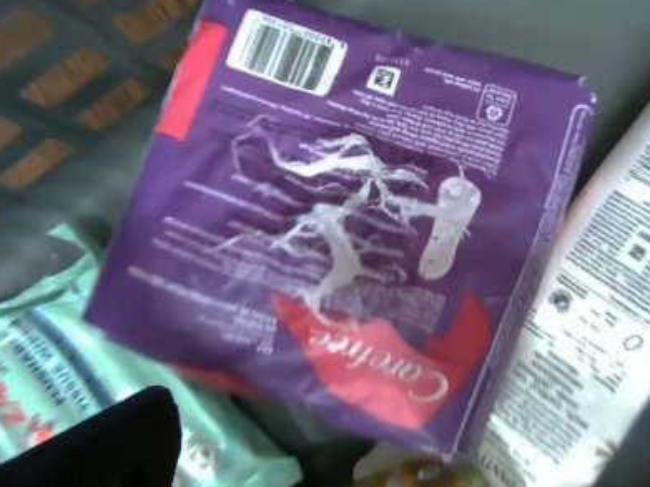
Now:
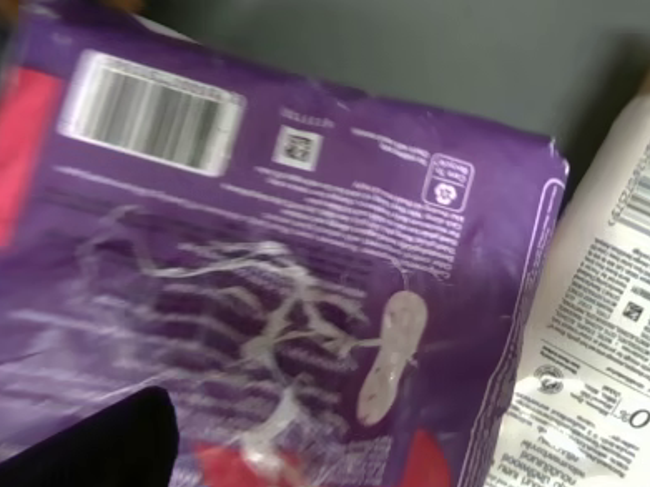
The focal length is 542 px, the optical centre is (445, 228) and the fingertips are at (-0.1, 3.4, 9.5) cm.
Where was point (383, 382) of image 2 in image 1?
[442, 250]
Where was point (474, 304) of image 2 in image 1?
[515, 194]
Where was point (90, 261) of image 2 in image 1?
[234, 151]
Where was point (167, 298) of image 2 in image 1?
[280, 178]
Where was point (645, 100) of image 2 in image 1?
out of view
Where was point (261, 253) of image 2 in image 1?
[351, 145]
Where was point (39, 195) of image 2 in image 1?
[208, 105]
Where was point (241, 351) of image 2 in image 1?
[326, 217]
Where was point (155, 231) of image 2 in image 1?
[281, 134]
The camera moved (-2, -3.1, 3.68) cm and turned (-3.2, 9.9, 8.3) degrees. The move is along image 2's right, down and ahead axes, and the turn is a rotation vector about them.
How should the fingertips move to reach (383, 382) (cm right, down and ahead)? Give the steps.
Match in image 1: (442, 250)
Lens distortion: small
Without the rotation = (442, 250) rotated by (3.2, -9.9, -8.3) degrees = (349, 227)
Shift in y = 227 − 382 = -155 px
Pixels from centre = 227 − 228 = -1 px
Depth = (focal length × move down − pixels from centre × move ahead) / shift = (542 × (-3.1) − (-1) × 3.68) / (-155) = (-1680.2 − (-3.68)) / (-155) = -1676.52 / (-155) = 10.8 cm
Right of the camera = (x − centre x) × depth / focal length = (383 − 445) × 10.8 / 542 = -1.2 cm
Down from the camera = (y − centre y) × depth / focal length = (382 − 228) × 10.8 / 542 = 3.1 cm
From the fingertips = (right, down, depth) − fingertips = (-1.2, 3.1, 10.8) − (-0.1, 3.4, 9.5) = (-1.1, -0.3, 1.3) cm
Between the fingers? maybe
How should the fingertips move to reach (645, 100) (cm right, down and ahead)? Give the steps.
Match in image 1: out of view, so can't triangulate
Estimated depth ≈ 15.1 cm
Right of the camera = (x − centre x) × depth / focal length = (645 − 445) × 15.1 / 542 = 5.6 cm
Down from the camera = (y − centre y) × depth / focal length = (100 − 228) × 15.1 / 542 = -3.6 cm
From the fingertips = (right, down, depth) − fingertips = (5.6, -3.6, 15.1) − (-0.1, 3.4, 9.5) = (5.7, -7.0, 5.6) cm
Between the fingers? no
